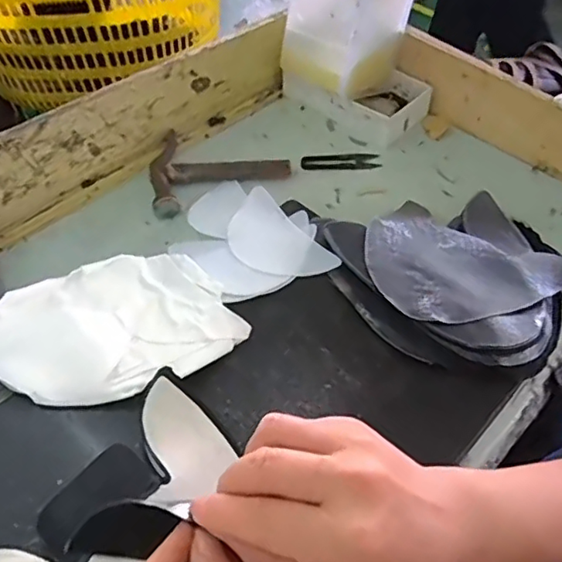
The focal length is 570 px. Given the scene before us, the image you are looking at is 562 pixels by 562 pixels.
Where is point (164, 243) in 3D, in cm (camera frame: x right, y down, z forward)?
(-13.0, -4.2, 63.2)

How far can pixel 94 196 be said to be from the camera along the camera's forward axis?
687 millimetres

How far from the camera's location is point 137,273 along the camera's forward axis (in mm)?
558

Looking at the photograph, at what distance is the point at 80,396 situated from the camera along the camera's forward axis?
469 mm

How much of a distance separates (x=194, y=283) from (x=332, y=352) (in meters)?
0.15

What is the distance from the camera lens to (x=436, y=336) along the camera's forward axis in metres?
0.49

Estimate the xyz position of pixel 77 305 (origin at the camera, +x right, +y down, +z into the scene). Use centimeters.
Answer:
(-18.7, 2.2, 52.6)

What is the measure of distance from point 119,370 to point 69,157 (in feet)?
0.96

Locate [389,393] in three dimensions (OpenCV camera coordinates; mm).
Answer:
(91, 93, 476)

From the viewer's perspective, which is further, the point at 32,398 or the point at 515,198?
the point at 515,198

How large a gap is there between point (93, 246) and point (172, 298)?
0.485 feet

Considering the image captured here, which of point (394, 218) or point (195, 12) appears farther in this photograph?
point (195, 12)

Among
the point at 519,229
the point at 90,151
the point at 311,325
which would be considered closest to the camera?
the point at 311,325

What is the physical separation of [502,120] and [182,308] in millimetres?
464

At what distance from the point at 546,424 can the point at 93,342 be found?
17.30 inches

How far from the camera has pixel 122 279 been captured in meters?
0.55

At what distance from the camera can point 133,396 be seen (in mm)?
467

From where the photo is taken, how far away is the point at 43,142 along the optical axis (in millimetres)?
611

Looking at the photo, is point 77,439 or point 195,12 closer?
point 77,439

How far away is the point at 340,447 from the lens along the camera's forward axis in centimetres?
24.6

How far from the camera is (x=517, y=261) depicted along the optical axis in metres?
0.55

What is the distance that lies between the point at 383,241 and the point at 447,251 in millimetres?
65

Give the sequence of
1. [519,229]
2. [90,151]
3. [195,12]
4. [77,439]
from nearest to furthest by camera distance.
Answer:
[77,439] < [519,229] < [90,151] < [195,12]
